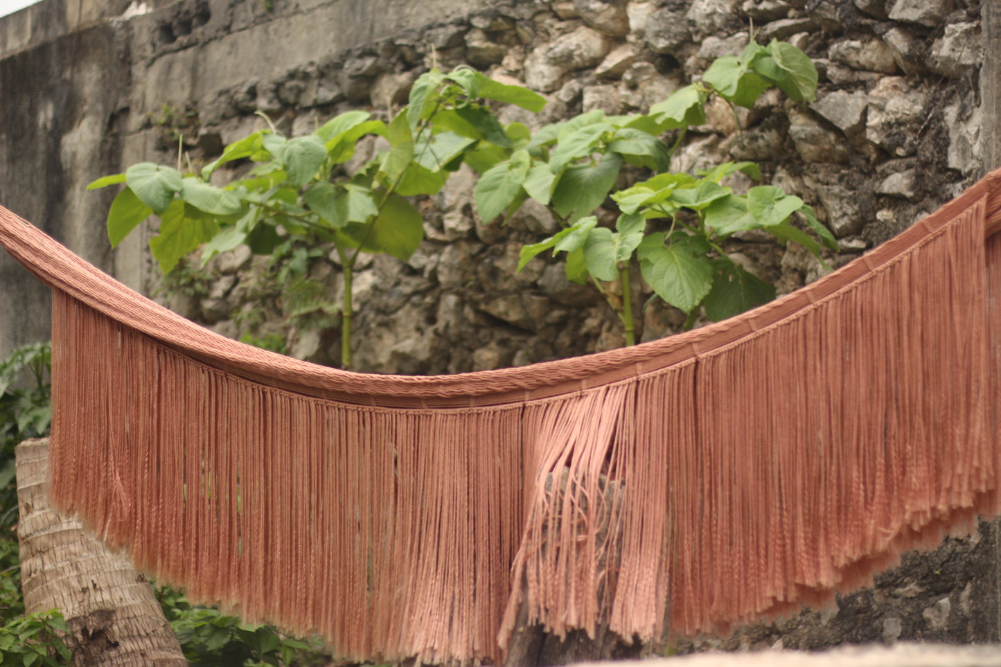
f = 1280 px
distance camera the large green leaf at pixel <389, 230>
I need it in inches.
Depth: 117.2 in.
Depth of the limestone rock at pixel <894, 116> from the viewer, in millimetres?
Close to 2472 mm.
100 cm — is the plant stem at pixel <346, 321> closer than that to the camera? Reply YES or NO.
NO
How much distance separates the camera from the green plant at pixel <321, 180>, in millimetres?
Approximately 2892 mm.
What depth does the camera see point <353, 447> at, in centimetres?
Its depth is about 194.2 cm.
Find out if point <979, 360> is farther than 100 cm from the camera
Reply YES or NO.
YES
